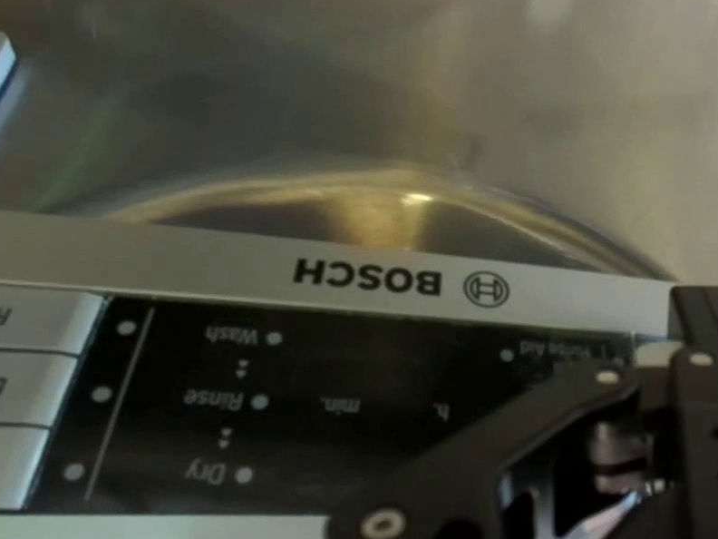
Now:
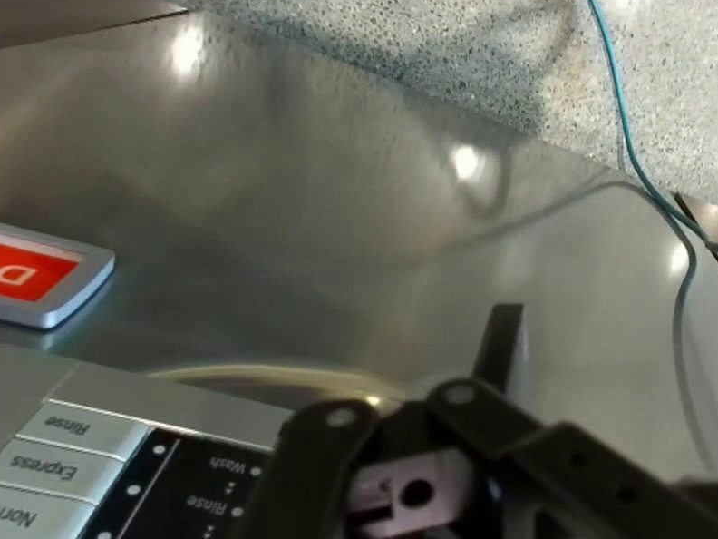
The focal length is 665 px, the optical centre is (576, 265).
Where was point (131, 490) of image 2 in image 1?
[98, 395]
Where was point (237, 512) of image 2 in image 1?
[259, 402]
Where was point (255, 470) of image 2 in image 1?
[272, 337]
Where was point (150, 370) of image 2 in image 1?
[105, 202]
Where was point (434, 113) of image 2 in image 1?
out of view
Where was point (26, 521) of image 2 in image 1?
out of view
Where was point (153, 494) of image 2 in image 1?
[132, 395]
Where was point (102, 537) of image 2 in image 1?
[72, 472]
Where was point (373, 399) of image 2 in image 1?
[418, 200]
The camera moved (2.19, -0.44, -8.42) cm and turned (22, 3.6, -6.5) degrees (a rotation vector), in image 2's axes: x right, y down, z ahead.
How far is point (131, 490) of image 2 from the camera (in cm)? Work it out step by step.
Match in image 1: (98, 395)
Lens distortion: small
With the camera's turn undone = (98, 395) rotated by (-22, -3.6, 6.5) degrees = (-82, 638)
Parallax in x = -82 - 131 = -213 px
Pixels from centre = -82 - 576 = -658 px
Depth = (focal length · move right - pixels from centre · move ahead) / parallax = (665 · 2.19 - (-658) · (-8.42)) / (-213) = (1456.35 - 5540.36) / (-213) = -4084.01 / (-213) = 19.2 cm
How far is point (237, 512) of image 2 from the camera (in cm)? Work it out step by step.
Match in image 1: (259, 402)
Lens distortion: small
With the camera's turn undone = (259, 402) rotated by (-22, -3.6, 6.5) degrees = (114, 667)
Parallax in y = 667 - 512 = 155 px
Pixels from centre = 667 - 265 = 402 px
Depth = (focal length · move down - pixels from centre · move ahead) / parallax = (665 · (-0.44) - 402 · (-8.42)) / 155 = (-292.6 - (-3384.84)) / 155 = 3092.24 / 155 = 19.9 cm
